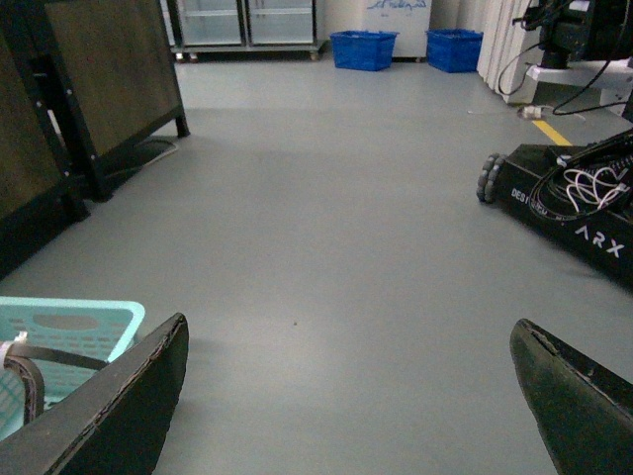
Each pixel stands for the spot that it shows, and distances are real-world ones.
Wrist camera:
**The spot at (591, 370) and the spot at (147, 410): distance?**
3 inches.

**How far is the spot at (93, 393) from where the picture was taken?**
3 inches.

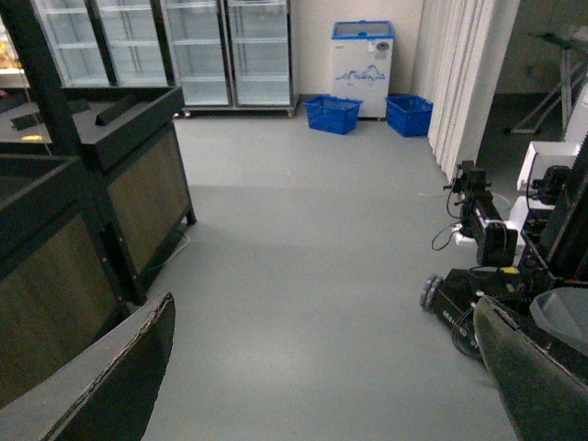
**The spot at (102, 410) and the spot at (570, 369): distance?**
4 inches.

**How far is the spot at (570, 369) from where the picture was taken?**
3 inches.

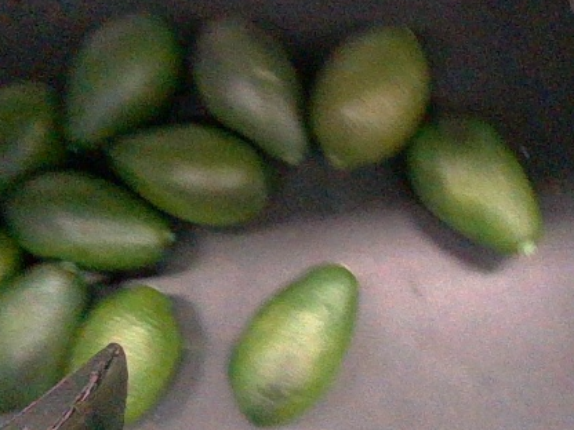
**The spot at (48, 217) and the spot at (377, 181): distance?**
8 inches.

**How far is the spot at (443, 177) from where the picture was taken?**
12 inches.

